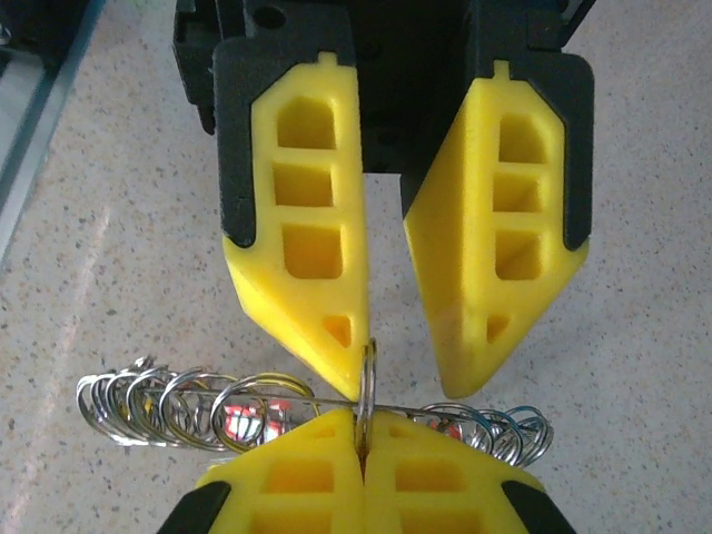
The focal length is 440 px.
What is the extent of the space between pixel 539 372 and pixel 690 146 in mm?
315

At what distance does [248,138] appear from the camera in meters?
0.078

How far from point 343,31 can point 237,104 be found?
2.7 cm

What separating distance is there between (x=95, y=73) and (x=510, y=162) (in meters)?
0.326

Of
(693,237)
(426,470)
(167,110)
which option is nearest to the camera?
(426,470)

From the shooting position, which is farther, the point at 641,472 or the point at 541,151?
the point at 641,472

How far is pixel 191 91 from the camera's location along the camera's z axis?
11.2cm

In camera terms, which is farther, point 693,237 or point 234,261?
point 693,237

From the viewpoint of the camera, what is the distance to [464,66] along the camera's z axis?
93 mm

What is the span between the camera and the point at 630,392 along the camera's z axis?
32.7 centimetres

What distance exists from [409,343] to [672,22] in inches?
20.39

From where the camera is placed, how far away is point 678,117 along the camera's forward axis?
44.9 centimetres

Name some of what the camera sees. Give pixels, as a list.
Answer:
- keys [237,424]

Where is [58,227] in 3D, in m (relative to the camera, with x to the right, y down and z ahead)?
(-0.183, -0.027, 0.264)

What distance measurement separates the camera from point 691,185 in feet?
1.377

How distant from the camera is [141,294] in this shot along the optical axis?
0.864 feet

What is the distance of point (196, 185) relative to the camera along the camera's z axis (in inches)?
11.60

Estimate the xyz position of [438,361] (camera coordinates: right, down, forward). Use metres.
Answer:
(0.019, 0.021, 0.103)
